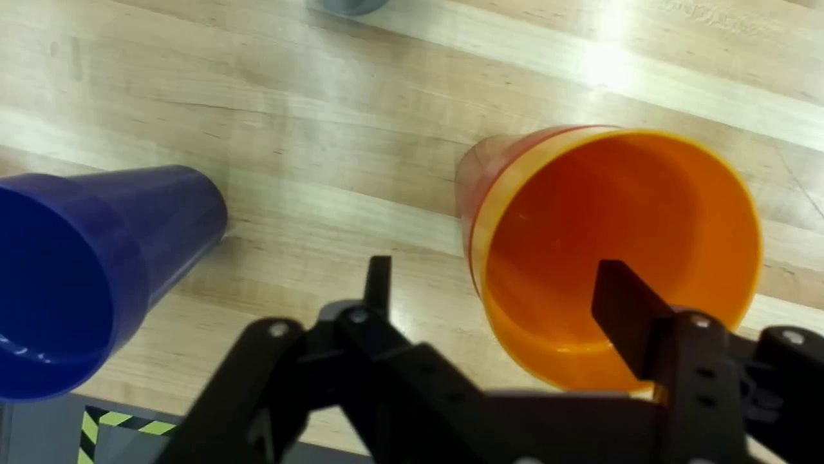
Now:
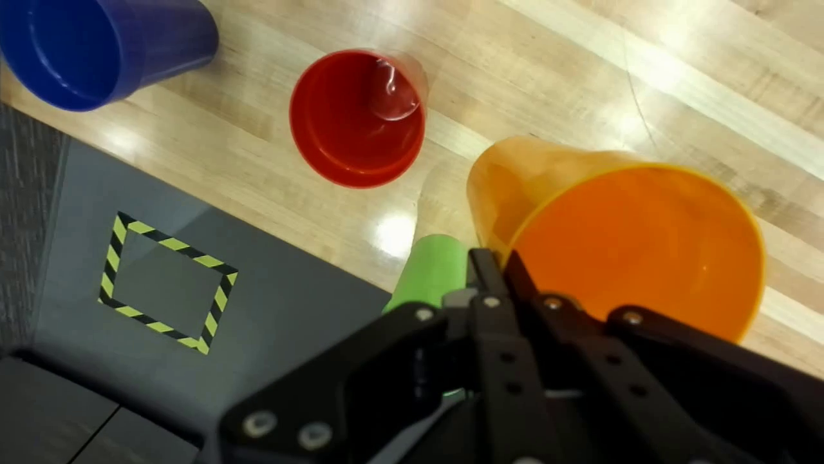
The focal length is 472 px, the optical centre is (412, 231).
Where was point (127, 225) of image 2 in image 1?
[98, 420]
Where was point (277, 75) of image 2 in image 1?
[314, 239]
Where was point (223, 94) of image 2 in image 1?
[243, 280]
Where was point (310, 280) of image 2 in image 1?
hidden
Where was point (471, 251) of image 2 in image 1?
moved
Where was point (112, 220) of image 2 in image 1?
[79, 418]
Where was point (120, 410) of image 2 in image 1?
out of view
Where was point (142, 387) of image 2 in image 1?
out of view
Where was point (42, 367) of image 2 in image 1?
out of view
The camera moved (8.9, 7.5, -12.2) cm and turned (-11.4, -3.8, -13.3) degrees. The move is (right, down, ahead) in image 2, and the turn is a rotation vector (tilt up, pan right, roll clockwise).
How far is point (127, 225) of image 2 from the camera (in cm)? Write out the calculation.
Match in image 1: (98, 420)
Lens distortion: small
With the camera's turn undone = (98, 420) rotated by (11.4, 3.8, 13.3) degrees = (131, 247)
Disparity in y = 247 - 225 = 22 px
Pixels from centre = 247 - 231 = 16 px
Depth = (focal length · move down - pixels from centre · move ahead) / disparity = (472 · 7.5 - 16 · (-12.2)) / 22 = (3540 - (-195.2)) / 22 = 3735.2 / 22 = 169.8 cm
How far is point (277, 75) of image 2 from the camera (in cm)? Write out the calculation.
Match in image 1: (314, 239)
Lens distortion: small
With the camera's turn undone = (314, 239) rotated by (11.4, 3.8, 13.3) degrees = (356, 126)
Disparity in x = 356 - 277 = 79 px
Pixels from centre = 356 - 412 = -56 px
Depth = (focal length · move right - pixels from centre · move ahead) / disparity = (472 · 8.9 - (-56) · (-12.2)) / 79 = (4200.8 - 683.2) / 79 = 3517.6 / 79 = 44.5 cm
